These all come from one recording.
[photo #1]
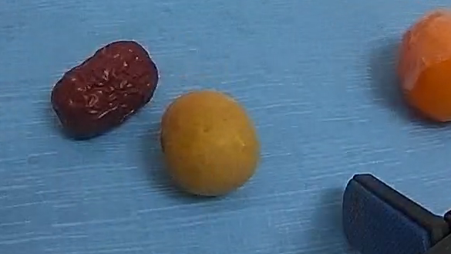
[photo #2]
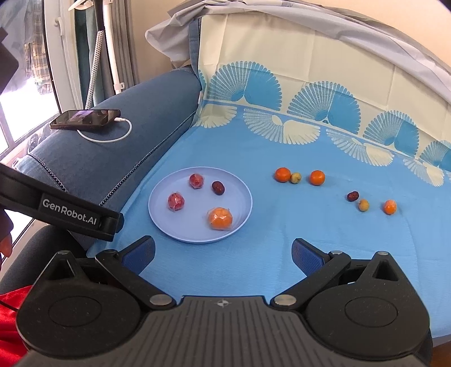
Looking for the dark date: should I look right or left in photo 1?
left

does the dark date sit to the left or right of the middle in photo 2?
right

